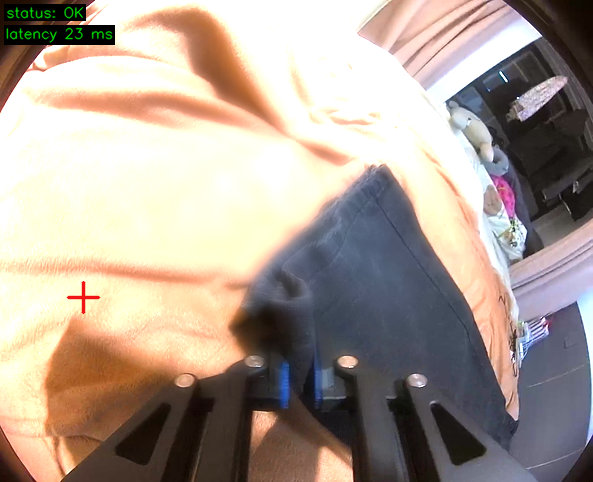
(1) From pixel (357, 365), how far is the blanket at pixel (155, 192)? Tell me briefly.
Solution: Around 12.6 cm.
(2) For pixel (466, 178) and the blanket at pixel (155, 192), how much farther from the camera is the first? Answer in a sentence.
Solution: I'd say 42.6 cm.
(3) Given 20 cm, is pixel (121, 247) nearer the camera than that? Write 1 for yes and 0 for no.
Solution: 1
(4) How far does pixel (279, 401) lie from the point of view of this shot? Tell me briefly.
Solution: Roughly 6.6 cm.
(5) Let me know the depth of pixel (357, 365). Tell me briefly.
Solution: 7.6 cm, roughly.
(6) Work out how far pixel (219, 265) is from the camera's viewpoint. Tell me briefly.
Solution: Looks like 10.8 cm.
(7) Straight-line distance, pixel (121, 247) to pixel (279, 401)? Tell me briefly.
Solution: roughly 9.3 cm
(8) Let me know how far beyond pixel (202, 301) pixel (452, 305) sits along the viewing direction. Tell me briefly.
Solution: Close to 13.7 cm.
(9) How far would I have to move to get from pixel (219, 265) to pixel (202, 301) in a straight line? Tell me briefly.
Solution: 2.0 cm
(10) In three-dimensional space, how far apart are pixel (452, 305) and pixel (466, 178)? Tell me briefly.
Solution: Best guess: 52.9 cm.
